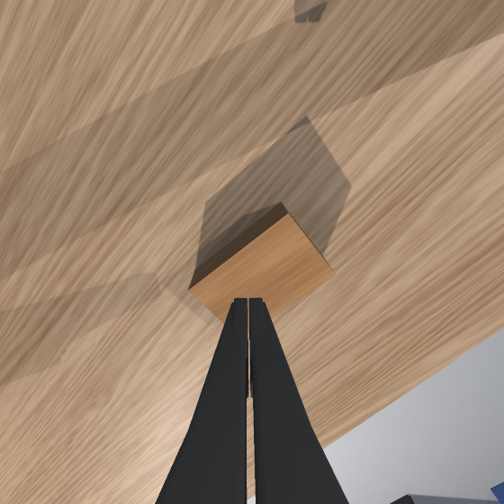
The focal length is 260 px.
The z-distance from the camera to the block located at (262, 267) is 17 cm.
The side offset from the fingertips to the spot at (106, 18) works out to 7 cm left.
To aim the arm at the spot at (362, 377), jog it 11 cm right and 14 cm down.
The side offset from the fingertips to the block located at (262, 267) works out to 1 cm right.
